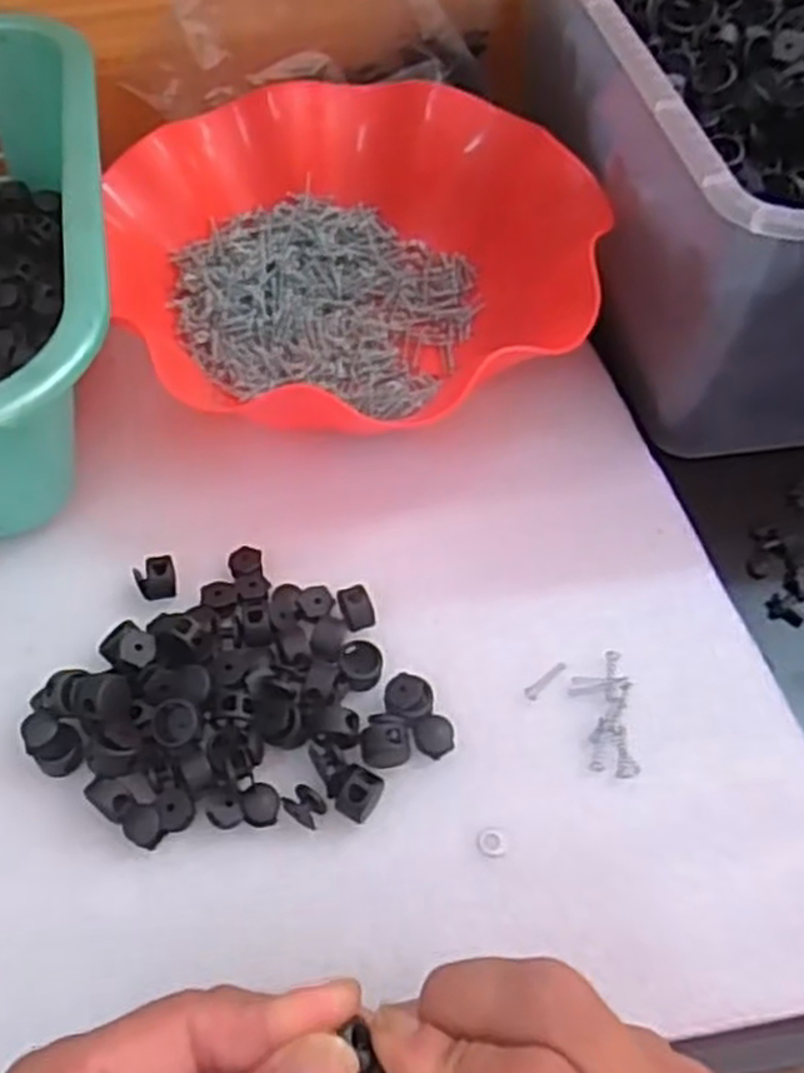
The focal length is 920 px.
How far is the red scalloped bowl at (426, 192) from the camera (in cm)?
43.3
